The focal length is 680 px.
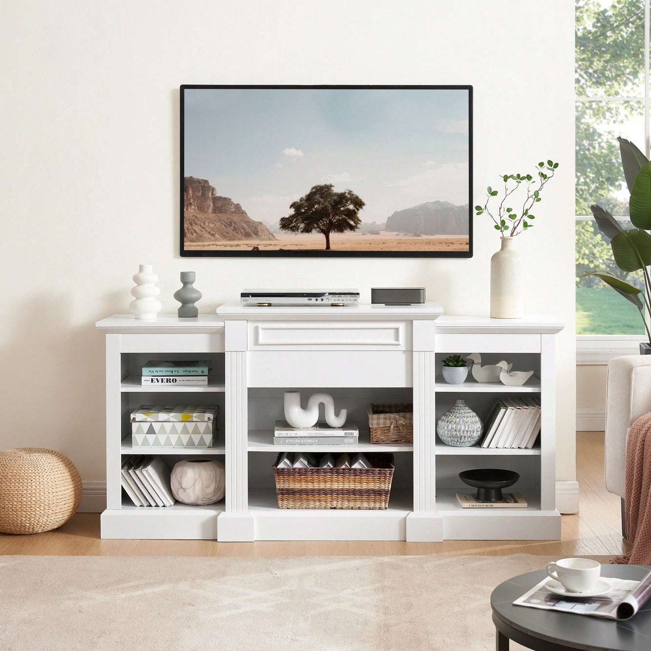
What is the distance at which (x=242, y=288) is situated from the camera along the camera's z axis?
3.22 m

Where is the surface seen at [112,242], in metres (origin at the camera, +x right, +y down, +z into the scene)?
(-0.99, -0.39, 3.18)

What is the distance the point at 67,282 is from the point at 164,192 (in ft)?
2.04

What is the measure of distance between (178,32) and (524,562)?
8.86ft

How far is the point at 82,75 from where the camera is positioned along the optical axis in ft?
10.3

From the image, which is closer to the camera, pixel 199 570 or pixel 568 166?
pixel 199 570

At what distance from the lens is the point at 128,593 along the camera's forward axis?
2324 mm

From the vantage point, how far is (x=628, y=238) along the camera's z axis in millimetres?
3152

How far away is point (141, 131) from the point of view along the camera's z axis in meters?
3.15

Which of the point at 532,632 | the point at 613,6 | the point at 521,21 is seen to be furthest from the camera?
the point at 613,6

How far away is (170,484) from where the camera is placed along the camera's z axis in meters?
2.97

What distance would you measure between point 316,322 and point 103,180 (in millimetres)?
1231

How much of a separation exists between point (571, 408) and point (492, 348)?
63 cm

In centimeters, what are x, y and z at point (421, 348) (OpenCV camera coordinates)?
(40, 10, 282)

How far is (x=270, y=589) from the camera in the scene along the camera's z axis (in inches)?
92.6

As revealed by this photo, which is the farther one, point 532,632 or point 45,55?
point 45,55

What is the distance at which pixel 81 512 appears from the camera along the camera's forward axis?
3229 millimetres

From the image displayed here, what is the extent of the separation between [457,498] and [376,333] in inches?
32.9

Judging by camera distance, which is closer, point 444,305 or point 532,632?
point 532,632

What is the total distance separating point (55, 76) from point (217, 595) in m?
2.38

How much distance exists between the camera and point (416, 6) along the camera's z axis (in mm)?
3111

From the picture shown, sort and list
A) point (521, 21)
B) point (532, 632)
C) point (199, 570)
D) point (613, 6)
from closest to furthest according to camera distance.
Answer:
point (532, 632) < point (199, 570) < point (521, 21) < point (613, 6)

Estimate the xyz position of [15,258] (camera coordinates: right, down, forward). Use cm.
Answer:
(-145, -31, 319)
